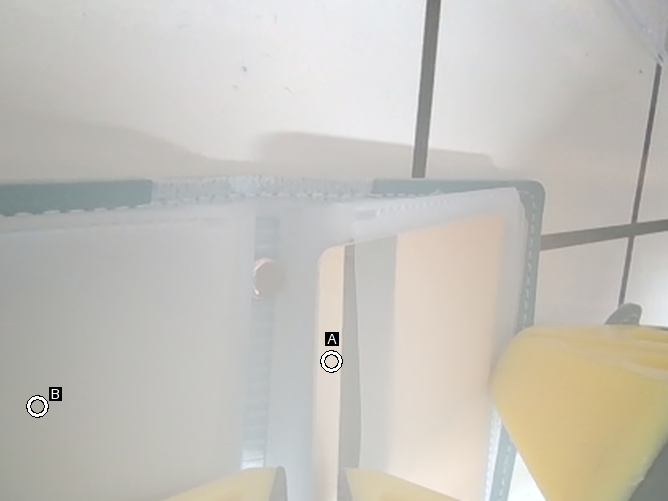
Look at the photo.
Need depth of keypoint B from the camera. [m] 0.068
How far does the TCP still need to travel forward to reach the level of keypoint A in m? 0.009
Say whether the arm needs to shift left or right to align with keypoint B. left
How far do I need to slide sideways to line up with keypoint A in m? right: 0.003
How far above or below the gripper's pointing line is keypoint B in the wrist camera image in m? up: 0.029
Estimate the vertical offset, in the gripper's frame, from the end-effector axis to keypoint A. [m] up: 0.018
